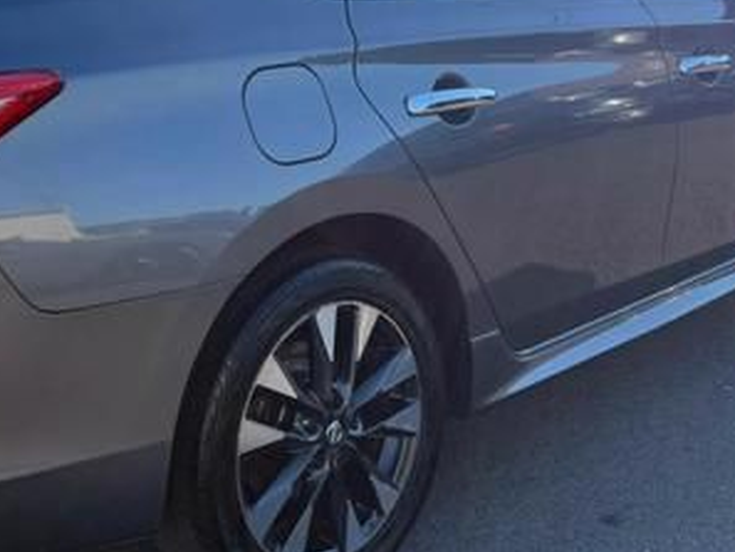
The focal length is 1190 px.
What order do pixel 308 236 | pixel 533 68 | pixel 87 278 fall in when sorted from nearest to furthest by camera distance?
pixel 87 278, pixel 308 236, pixel 533 68

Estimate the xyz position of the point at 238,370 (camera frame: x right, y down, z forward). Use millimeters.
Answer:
(-254, 184, 2354)

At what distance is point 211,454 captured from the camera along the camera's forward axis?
2357 millimetres

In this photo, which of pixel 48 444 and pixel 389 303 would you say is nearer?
pixel 48 444

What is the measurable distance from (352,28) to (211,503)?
3.36 feet

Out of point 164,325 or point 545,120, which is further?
point 545,120

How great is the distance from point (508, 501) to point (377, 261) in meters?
0.88

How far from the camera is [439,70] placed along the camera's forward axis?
105 inches

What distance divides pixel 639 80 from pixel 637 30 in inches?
5.5

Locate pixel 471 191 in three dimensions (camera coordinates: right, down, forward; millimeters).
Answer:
(234, -194, 2764)

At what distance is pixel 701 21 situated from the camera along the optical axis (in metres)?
3.52

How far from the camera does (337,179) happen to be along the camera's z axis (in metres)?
2.41

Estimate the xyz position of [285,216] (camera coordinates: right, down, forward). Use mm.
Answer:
(-160, -116, 2326)

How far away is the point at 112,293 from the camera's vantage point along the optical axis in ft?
6.82

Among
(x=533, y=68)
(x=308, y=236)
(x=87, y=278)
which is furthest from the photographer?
(x=533, y=68)

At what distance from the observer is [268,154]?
2.29 meters

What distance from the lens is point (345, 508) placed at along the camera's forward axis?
269cm

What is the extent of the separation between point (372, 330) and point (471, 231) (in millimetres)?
354

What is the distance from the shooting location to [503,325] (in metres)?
3.00

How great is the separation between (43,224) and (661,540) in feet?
5.82

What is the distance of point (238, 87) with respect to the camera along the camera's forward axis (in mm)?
2256

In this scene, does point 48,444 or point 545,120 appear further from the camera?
point 545,120

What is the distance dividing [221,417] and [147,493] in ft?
0.68
